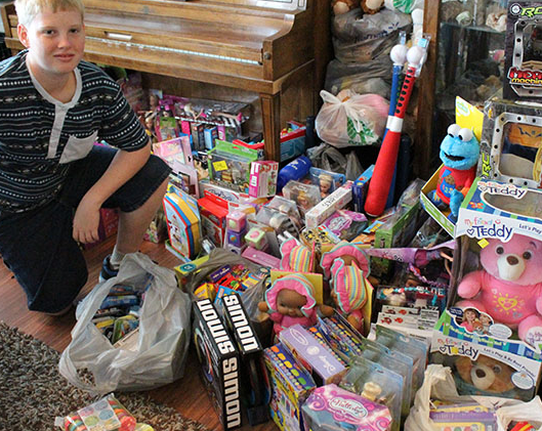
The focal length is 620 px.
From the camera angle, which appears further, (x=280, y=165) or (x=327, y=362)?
(x=280, y=165)

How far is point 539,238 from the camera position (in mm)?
1477

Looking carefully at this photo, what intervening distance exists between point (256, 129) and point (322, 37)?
0.57m

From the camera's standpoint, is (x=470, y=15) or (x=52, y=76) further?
(x=470, y=15)

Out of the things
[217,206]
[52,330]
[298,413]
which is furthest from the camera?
[217,206]

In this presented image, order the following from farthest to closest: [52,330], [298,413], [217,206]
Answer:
[217,206] → [52,330] → [298,413]

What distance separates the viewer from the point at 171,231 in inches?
95.0

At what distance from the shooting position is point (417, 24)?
2.27 m

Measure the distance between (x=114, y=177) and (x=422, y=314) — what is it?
3.38ft

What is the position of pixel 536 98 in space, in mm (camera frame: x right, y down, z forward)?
(666, -293, 1577)

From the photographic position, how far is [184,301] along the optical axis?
190 cm

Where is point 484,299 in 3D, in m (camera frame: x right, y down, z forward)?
(0.56, 0.22, 1.66)

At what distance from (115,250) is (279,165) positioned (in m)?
0.74

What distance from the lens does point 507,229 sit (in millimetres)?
1503

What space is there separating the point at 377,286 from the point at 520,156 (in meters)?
0.59

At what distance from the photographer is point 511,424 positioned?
153cm

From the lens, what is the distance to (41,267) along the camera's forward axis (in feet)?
6.64

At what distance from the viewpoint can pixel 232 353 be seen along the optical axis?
1.58m

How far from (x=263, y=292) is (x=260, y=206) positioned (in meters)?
0.50

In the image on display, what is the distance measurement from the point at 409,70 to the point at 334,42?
45 centimetres

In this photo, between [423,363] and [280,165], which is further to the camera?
[280,165]

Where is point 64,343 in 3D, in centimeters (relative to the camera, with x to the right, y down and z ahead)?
(-67, 41, 200)

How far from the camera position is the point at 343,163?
2.52m
